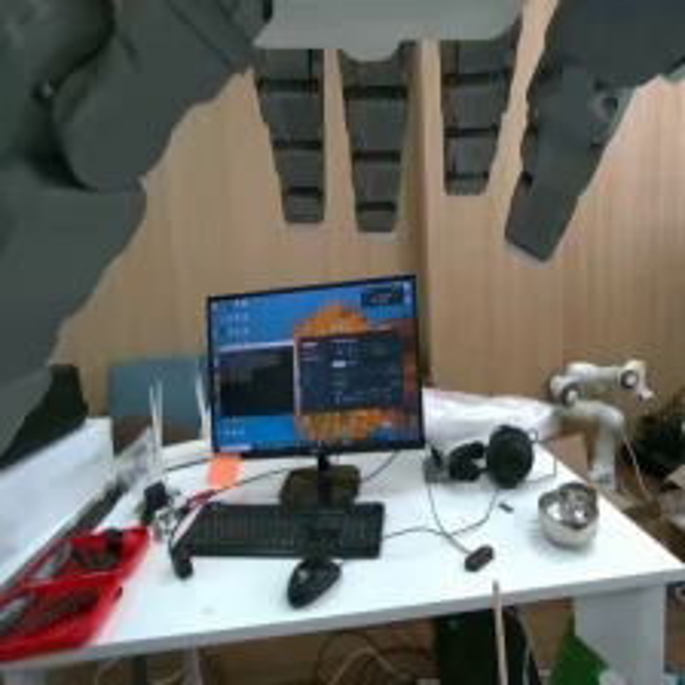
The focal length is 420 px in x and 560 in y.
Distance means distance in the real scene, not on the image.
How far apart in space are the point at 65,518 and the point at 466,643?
3.394ft

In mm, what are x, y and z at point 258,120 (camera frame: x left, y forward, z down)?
(561, 2641, -1049)

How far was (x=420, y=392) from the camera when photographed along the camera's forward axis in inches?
40.46

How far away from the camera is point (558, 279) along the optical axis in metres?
2.557

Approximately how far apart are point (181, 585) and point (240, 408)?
36.0cm

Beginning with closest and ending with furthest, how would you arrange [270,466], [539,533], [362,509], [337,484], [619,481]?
[539,533] < [362,509] < [337,484] < [270,466] < [619,481]

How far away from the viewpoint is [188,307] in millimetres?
2687

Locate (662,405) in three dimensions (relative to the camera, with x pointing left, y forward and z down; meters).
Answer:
(-2.079, 2.741, 0.320)

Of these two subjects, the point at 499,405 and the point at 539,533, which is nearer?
the point at 539,533

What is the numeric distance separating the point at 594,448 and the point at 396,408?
2042 mm

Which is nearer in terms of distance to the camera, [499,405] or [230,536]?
[230,536]

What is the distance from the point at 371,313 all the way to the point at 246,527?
1.560 ft

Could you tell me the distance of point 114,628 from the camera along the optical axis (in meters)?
0.710

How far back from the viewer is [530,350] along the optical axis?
257.1 cm

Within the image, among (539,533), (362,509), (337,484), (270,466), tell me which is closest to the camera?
(539,533)

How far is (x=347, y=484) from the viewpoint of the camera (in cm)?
106.2

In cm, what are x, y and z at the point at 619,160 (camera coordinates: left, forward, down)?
(-170.8, 260.7, -85.4)

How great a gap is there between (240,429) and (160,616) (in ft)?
1.314

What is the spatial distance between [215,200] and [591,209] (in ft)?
7.781

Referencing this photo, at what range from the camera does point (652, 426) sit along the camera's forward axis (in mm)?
2707

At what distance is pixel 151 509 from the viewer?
1.029m

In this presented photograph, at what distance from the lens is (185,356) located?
8.395 ft

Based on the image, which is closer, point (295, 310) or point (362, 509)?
point (362, 509)
